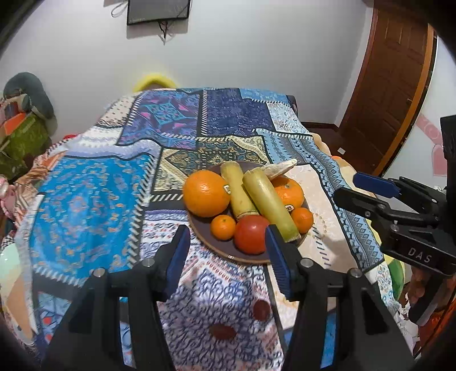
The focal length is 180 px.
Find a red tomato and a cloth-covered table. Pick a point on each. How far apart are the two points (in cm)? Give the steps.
Red tomato: pixel (251, 233), depth ≈ 19.9 cm
Cloth-covered table: pixel (94, 194), depth ≈ 22.1 cm
Gap across the image ≈ 24.5 cm
Depth gap = 22.1 - 19.9 = 2.2 cm
Straight-line distance = sqrt(gap across the image^2 + depth gap^2) = sqrt(24.5^2 + 2.2^2) = 24.6 cm
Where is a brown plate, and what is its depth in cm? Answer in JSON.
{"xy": [216, 248], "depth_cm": 20.7}
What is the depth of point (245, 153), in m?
0.387
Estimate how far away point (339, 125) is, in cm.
184.9
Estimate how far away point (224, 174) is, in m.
0.284
